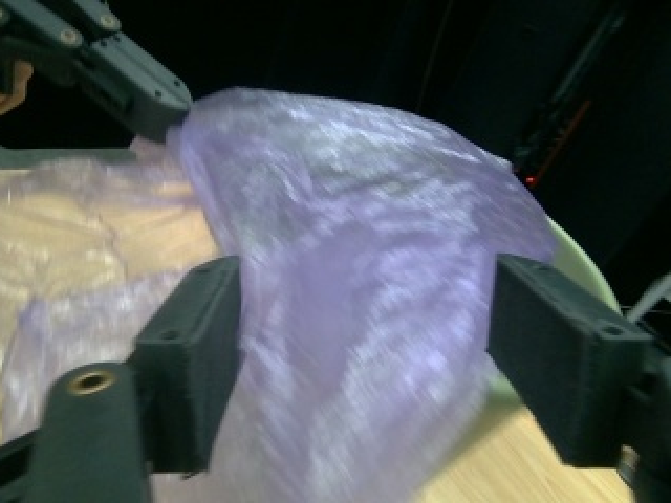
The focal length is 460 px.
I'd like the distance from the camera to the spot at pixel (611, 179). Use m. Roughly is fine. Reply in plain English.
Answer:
It's 1.7m away.
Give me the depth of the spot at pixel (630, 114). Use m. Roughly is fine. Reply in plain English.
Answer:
Close to 1.7m.
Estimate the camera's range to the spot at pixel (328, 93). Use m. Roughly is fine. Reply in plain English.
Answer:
Roughly 1.6m.
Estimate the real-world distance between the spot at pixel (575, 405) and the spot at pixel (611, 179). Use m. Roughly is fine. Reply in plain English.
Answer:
About 1.9m.
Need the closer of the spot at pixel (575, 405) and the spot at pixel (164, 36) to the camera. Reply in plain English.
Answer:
The spot at pixel (575, 405), it seems.
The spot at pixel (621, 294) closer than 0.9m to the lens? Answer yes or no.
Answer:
No.
